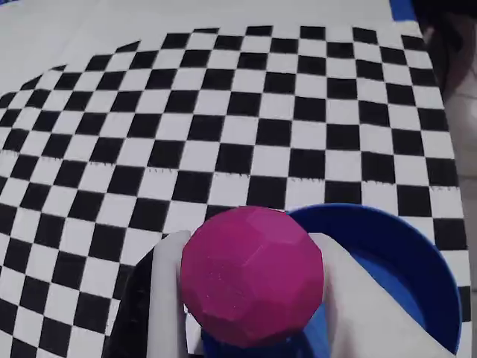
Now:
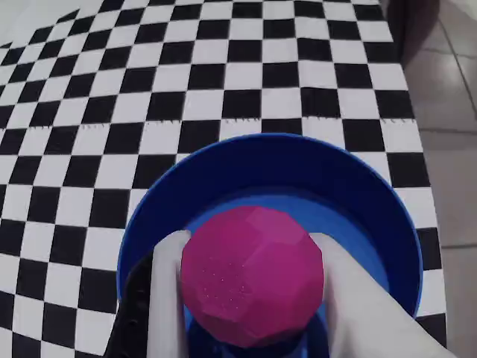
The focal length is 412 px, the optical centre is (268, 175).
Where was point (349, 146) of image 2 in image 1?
[401, 211]
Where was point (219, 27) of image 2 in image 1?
[285, 81]
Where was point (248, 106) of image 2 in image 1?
[313, 166]
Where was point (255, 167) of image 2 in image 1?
[323, 230]
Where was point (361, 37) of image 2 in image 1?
[415, 103]
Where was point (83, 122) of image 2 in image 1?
[149, 165]
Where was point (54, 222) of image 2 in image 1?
[119, 260]
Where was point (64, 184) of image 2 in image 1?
[131, 224]
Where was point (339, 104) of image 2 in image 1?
[394, 170]
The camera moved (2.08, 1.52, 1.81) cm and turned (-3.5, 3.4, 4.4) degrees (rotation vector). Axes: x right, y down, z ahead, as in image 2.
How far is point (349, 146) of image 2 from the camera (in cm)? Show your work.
In image 1: (401, 211)
Lens distortion: too large to triangulate
Estimated depth ≈ 19.5 cm
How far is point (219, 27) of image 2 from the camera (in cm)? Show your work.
In image 1: (285, 81)
Lens distortion: too large to triangulate
Estimated depth ≈ 23.9 cm
